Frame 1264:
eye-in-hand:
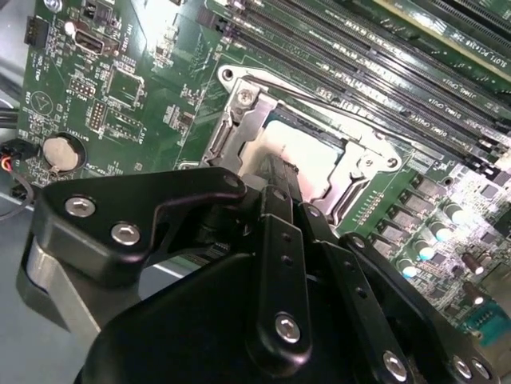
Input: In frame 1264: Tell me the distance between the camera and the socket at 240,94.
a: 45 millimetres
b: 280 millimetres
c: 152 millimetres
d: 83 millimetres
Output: c
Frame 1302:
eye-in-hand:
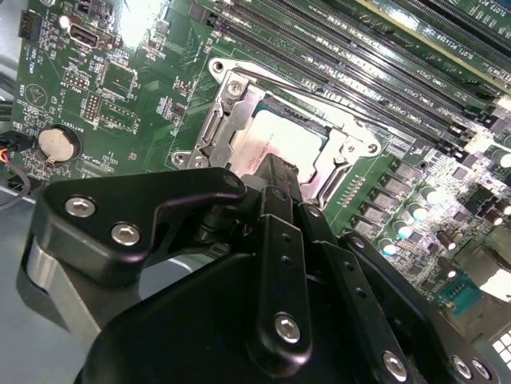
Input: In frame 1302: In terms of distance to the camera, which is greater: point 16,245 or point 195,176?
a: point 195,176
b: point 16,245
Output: b
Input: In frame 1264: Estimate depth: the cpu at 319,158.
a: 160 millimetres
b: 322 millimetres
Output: a
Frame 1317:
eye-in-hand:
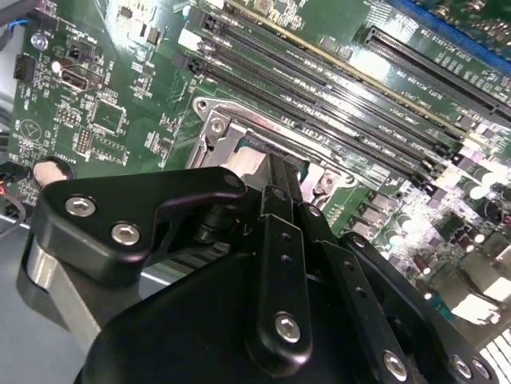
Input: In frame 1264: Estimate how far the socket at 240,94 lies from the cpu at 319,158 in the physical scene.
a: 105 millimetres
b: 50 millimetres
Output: b
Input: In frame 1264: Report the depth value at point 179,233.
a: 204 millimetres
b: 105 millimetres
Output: b
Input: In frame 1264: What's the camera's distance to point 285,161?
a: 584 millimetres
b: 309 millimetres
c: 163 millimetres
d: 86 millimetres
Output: c
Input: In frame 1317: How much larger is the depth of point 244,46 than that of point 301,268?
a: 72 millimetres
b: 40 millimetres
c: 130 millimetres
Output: a
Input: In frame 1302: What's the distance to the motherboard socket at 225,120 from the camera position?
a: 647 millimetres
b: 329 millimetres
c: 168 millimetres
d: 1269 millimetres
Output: c
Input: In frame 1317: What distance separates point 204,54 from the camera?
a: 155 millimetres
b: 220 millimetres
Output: a
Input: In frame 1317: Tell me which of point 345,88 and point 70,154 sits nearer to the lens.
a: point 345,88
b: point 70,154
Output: a
